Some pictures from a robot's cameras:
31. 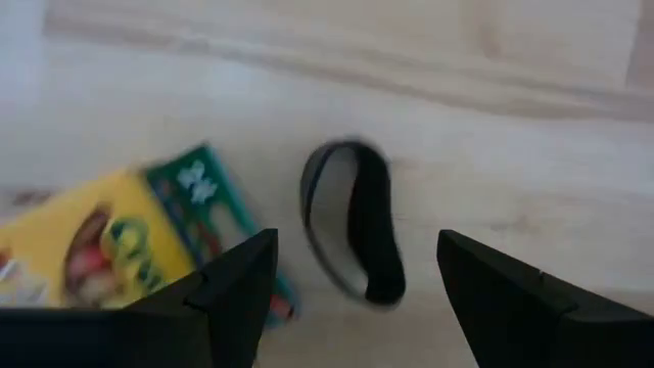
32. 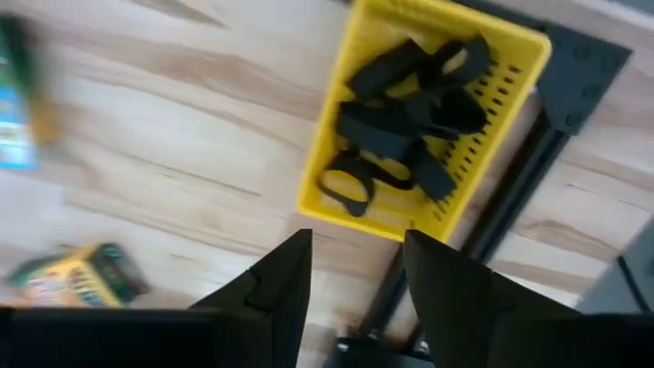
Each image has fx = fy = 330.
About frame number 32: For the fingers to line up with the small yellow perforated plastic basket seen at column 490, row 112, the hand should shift 9.8 centimetres right.
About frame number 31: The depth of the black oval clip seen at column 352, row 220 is 12.4 centimetres.
